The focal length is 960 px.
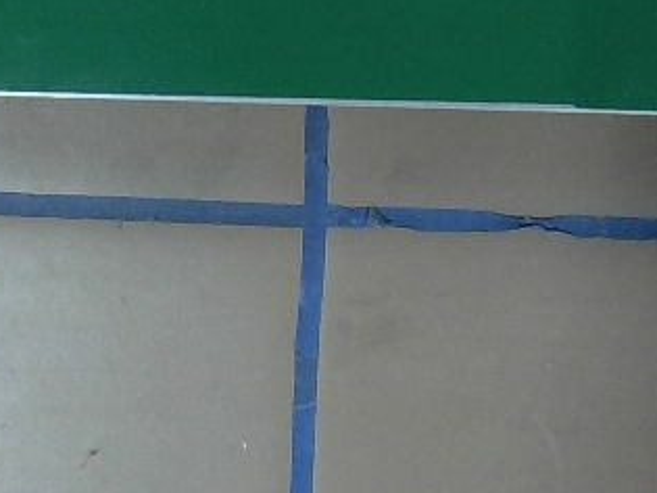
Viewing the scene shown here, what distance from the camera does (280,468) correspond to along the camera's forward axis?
43.1 centimetres

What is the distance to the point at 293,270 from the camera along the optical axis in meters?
0.416

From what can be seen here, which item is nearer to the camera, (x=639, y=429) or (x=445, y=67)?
(x=445, y=67)

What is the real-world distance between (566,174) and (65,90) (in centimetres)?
20.9

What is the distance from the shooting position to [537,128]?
15.99 inches

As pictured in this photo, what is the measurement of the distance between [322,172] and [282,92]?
0.270 ft

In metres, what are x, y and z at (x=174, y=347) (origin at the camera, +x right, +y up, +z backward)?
(-0.067, -0.044, -0.421)

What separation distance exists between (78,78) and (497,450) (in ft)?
0.793

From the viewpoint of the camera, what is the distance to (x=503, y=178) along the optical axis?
0.410 metres

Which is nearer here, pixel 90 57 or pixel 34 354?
pixel 90 57

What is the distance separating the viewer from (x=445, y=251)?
415mm

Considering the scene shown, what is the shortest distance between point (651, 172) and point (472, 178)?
2.99 inches

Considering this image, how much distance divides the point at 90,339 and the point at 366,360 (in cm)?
12.1

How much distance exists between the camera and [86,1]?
0.324m

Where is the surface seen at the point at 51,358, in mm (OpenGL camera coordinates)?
(-121, -49, -421)

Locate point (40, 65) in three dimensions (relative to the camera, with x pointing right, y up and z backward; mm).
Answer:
(-98, 61, -327)

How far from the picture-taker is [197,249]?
0.413 meters

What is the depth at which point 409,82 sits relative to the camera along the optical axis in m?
0.330

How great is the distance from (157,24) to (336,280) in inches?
5.59

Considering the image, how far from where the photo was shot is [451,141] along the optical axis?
40.7 centimetres
